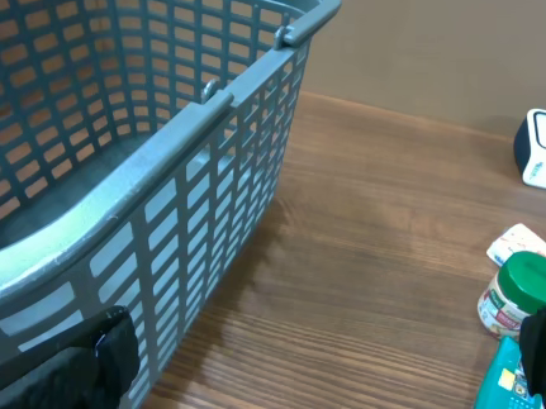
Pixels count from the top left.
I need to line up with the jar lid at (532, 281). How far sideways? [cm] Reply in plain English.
To line the gripper up with the jar lid at (532, 281), it needs to move 20.1 centimeters right.
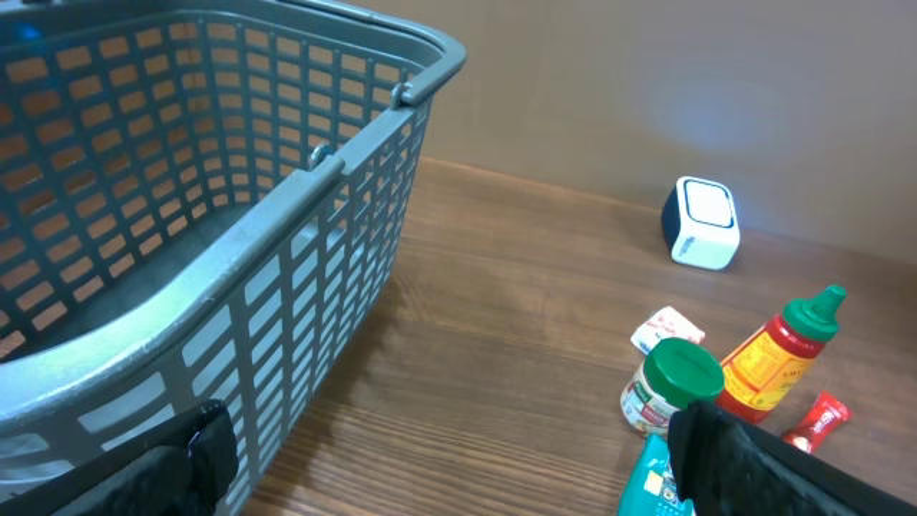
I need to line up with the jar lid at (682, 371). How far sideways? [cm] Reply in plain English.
To line the gripper up with the jar lid at (682, 371), it needs to move 20.1 centimeters right.
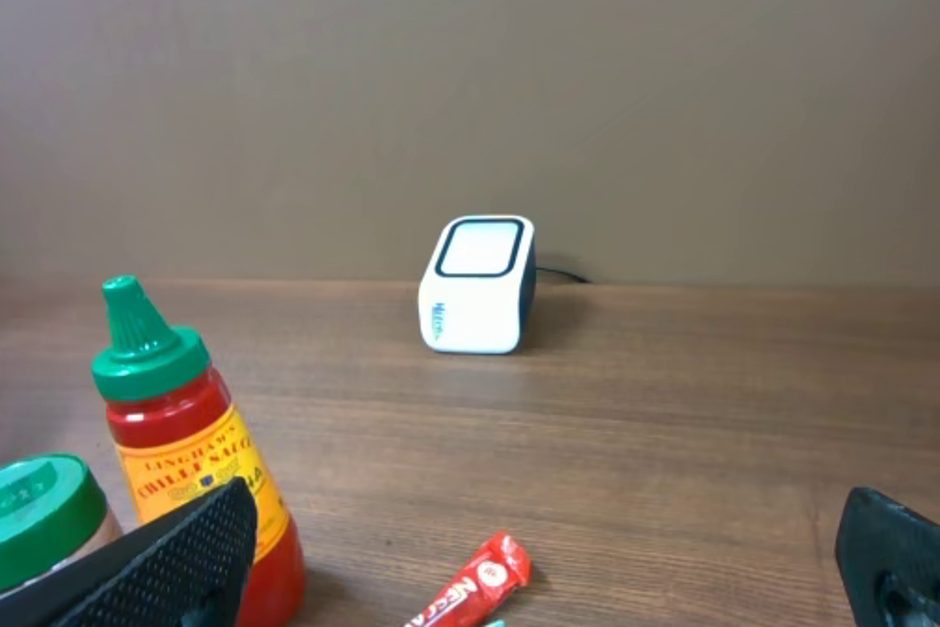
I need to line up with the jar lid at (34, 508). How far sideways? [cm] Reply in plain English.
To line the gripper up with the jar lid at (34, 508), it needs to move 22.5 centimeters left.
